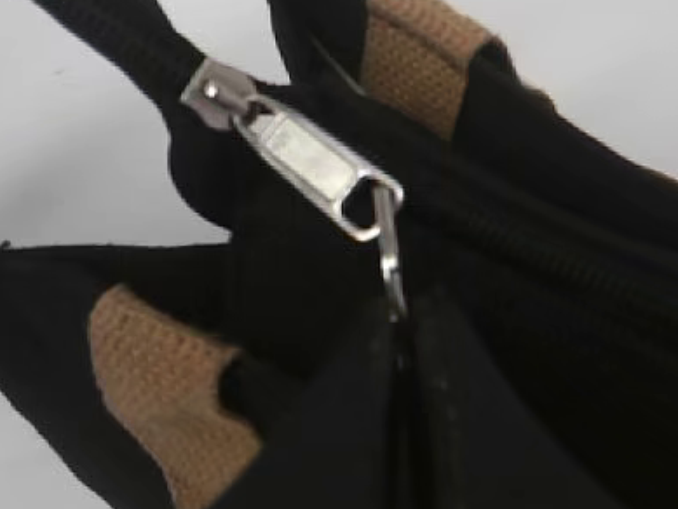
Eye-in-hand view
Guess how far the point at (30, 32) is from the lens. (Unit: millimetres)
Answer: 422 mm
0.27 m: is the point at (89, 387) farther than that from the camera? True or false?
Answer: false
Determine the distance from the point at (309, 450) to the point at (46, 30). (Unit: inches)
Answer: 15.2 in
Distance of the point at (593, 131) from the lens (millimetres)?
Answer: 340 mm
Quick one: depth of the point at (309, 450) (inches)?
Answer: 3.3 in
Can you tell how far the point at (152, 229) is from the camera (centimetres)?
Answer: 36.4 cm
